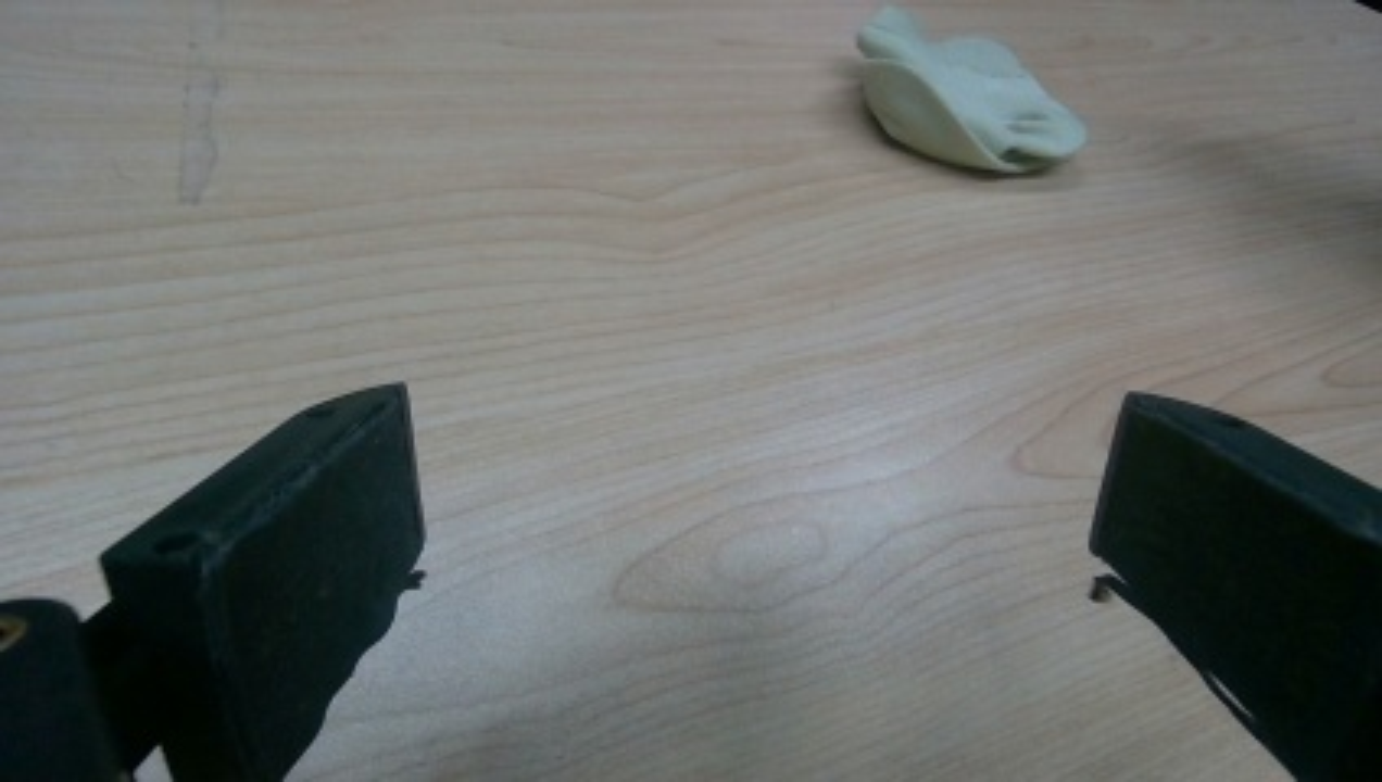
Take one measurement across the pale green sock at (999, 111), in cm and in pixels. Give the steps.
True size ≈ 8.5 cm
Edge pixels: (865, 65), (1084, 141)
Size in pixels = √((1084 − 865)² + (141 − 65)²) = 232 px
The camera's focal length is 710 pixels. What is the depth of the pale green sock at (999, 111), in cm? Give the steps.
Depth = focal length × true size ÷ size in pixels = 710 × 8.5 ÷ 232 = 26.0 cm
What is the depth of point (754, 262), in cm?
20.3
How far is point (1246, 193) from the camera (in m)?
0.28
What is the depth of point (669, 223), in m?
0.21
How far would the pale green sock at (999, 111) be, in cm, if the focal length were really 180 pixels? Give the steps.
Depth = focal length × true size ÷ size in pixels = 180 × 8.5 ÷ 232 = 6.6 cm
